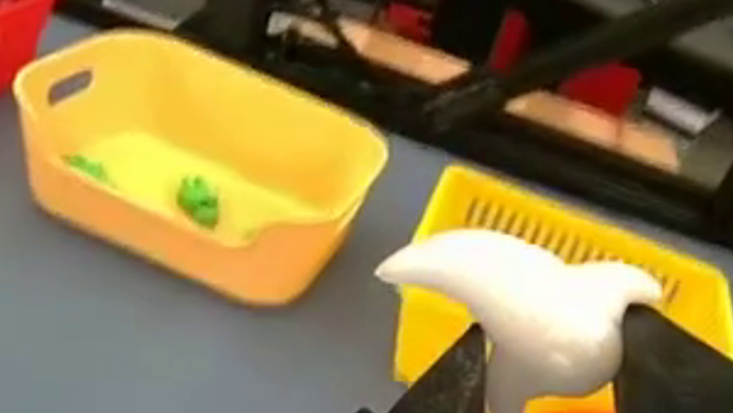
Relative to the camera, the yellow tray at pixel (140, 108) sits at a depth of 411 mm.
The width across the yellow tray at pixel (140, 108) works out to 156 mm.
